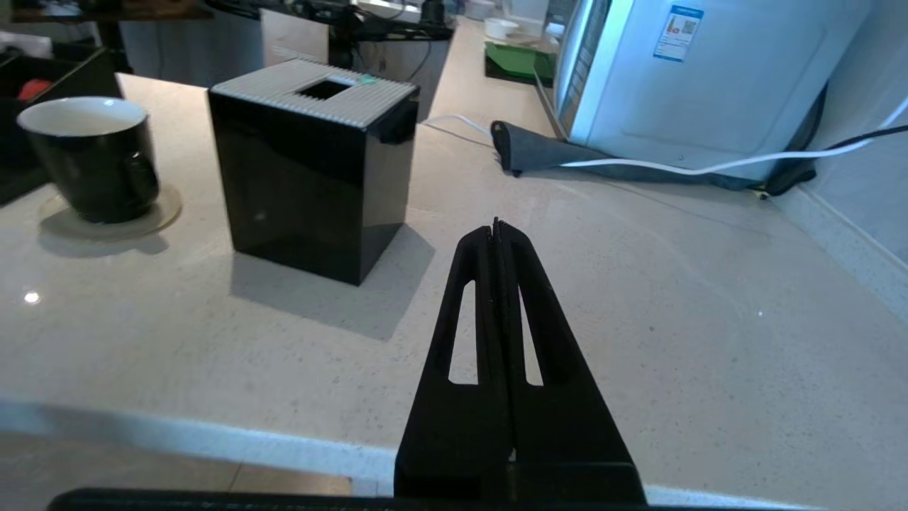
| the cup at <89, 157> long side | 12.0 cm |
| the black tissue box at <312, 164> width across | 16.9 cm |
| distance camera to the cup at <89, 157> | 37.9 cm |
